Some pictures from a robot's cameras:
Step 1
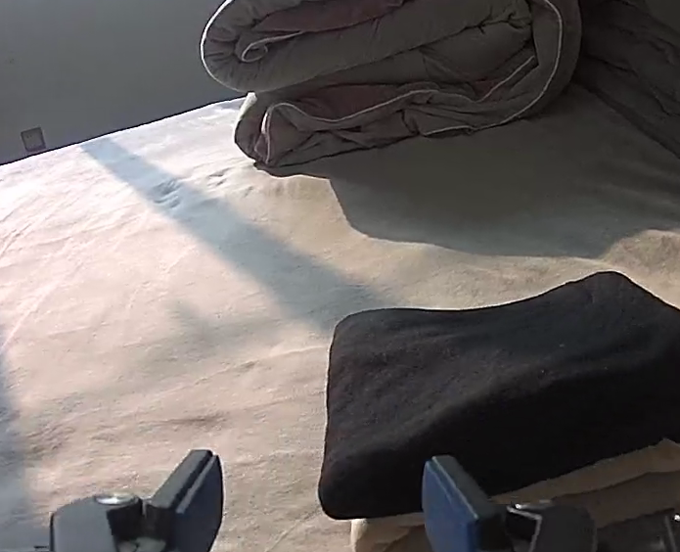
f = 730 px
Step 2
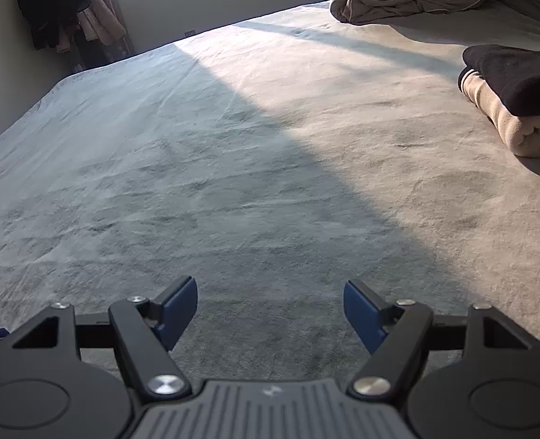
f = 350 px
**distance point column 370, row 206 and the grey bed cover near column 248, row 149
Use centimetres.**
Roughly 19.3cm.

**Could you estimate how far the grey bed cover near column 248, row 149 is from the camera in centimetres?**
Roughly 43.7cm.

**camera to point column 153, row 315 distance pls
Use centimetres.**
Roughly 9.9cm.

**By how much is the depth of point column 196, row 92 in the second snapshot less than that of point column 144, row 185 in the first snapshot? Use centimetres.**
38.1cm.

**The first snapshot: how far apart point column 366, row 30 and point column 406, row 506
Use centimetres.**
Roughly 75.1cm.

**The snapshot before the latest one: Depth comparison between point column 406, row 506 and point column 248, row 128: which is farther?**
Point column 248, row 128.

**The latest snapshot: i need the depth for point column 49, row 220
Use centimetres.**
Roughly 45.1cm.

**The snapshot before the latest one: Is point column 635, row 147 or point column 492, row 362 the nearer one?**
Point column 492, row 362.

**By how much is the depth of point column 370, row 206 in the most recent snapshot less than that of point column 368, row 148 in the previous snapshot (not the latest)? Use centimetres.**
66.4cm.

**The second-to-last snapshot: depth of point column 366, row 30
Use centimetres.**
Roughly 92.9cm.

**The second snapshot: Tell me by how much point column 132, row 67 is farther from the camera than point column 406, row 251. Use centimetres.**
Roughly 95.5cm.

